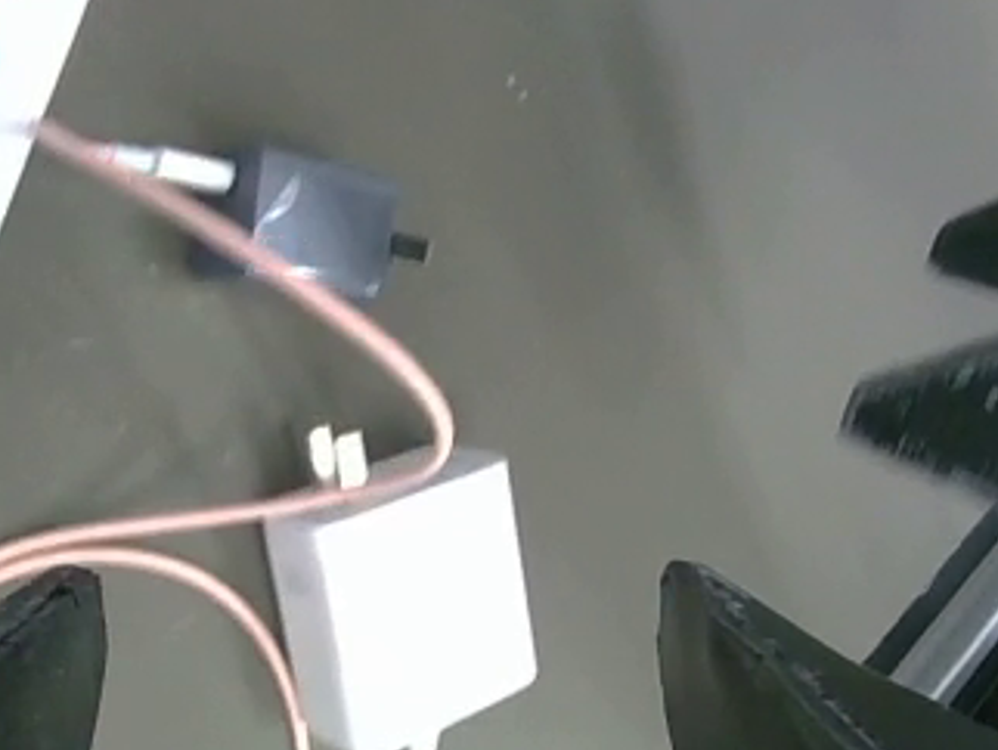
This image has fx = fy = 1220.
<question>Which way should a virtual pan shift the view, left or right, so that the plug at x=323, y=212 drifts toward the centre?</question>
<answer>Left.</answer>
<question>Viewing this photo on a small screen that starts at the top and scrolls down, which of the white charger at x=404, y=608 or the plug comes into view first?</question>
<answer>The plug.</answer>
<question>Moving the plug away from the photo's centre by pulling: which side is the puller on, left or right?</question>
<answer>Left.</answer>
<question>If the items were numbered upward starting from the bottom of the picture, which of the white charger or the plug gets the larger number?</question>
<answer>The plug.</answer>
